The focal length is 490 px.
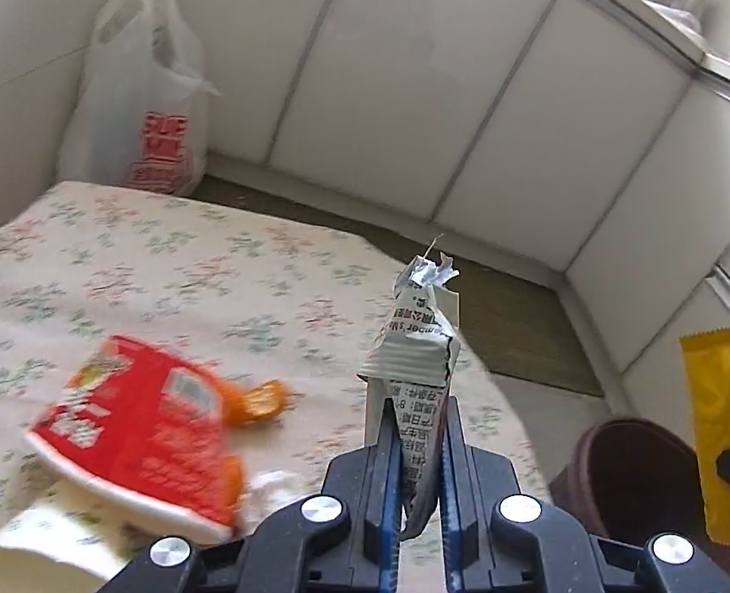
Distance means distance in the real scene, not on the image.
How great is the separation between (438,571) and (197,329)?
0.272 m

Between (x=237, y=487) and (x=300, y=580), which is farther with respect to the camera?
(x=237, y=487)

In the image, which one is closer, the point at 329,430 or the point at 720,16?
the point at 329,430

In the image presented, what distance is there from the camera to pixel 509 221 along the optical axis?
1145 mm

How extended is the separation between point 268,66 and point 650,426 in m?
0.912

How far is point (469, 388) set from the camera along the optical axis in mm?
475

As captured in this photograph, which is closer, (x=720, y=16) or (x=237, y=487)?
(x=237, y=487)

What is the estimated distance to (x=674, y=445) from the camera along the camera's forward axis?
1.585ft

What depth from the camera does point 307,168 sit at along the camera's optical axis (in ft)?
3.461

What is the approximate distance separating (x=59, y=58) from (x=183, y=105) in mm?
251

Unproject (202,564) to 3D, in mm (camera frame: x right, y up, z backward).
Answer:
(-29, -45, -71)

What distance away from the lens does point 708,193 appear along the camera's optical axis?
80.2 centimetres

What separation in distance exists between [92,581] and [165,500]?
0.205 feet

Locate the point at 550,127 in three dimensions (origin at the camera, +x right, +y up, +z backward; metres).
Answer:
(0.406, 0.379, -0.987)

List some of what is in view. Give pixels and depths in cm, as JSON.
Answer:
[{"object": "torn white printed wrapper", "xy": [419, 350], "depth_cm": 10.1}, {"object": "floral desk", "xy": [240, 279], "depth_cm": 47.3}]

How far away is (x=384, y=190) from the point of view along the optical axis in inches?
43.03

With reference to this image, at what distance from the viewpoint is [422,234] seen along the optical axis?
1.178 meters

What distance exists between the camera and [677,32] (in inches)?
31.60
